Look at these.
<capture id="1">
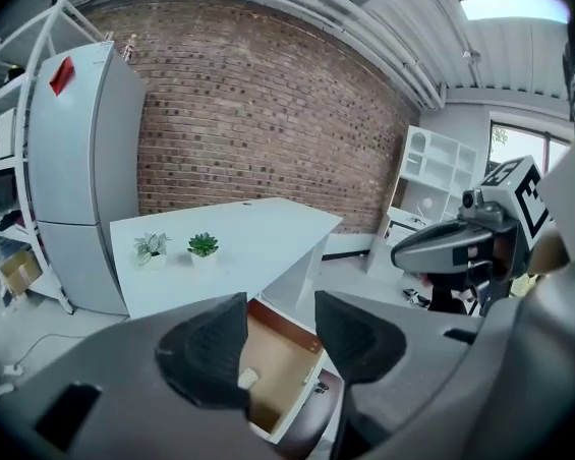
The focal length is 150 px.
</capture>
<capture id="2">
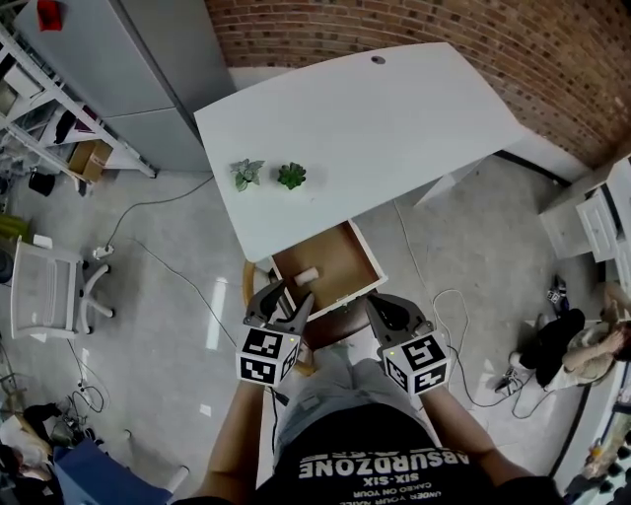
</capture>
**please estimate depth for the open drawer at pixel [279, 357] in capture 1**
0.40m

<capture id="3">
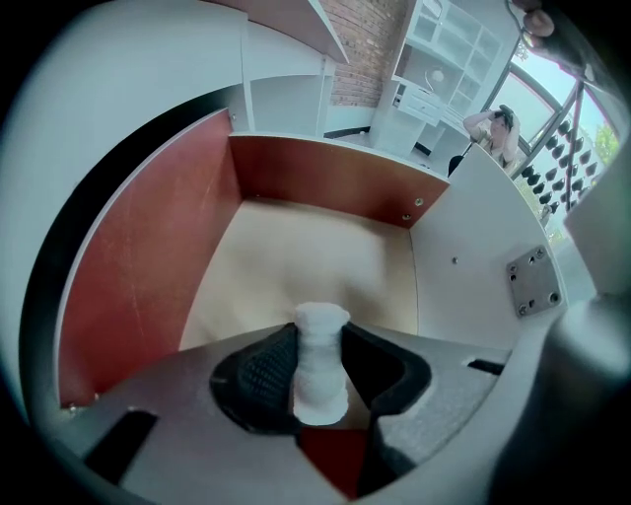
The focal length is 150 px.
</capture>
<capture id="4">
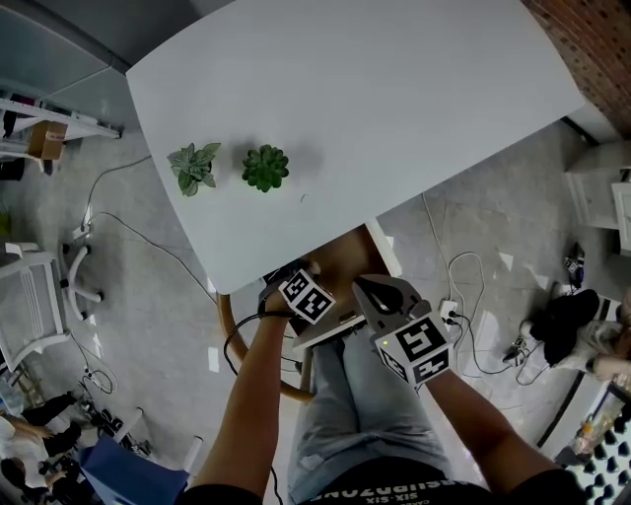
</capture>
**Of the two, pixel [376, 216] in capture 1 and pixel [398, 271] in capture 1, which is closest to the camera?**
pixel [398, 271] in capture 1

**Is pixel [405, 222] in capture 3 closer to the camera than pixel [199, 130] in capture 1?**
yes

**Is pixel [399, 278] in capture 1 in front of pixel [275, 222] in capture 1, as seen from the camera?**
no

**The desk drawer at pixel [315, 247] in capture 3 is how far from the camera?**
0.19m

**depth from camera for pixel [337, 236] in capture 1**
1.95m

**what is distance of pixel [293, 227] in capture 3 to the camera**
0.20m

